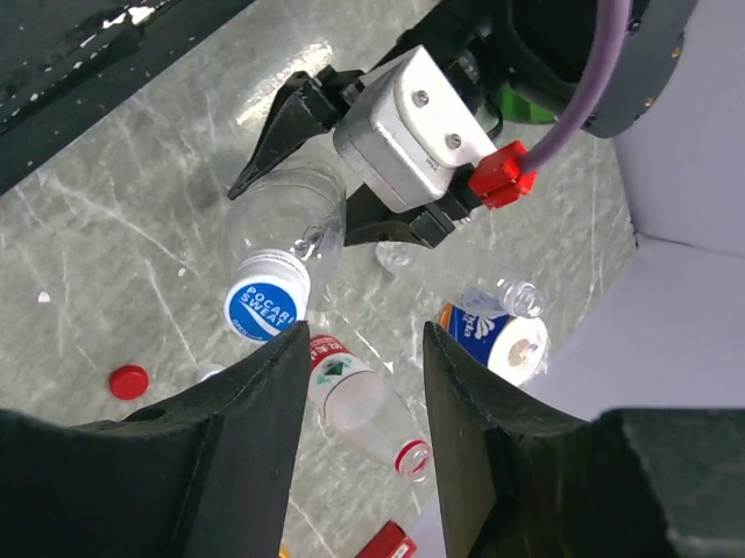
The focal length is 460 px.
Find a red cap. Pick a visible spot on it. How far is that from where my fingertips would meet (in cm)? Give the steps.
Where the fingertips would meet: at (364, 333), depth ≈ 14.9 cm
Red cap: at (128, 380), depth ≈ 41.6 cm
Forward = object depth - fingertip depth = 41.6 - 14.9 = 26.7 cm
Right of the fingertips ≈ -22.6 cm
Down from the fingertips ≈ 7.7 cm
Straight-line distance = sqrt(forward^2 + right^2 + down^2) = sqrt(26.7^2 + (-22.6)^2 + 7.7^2) = 35.8 cm
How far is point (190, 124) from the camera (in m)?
0.389
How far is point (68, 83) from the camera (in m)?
0.338
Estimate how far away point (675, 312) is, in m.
0.773
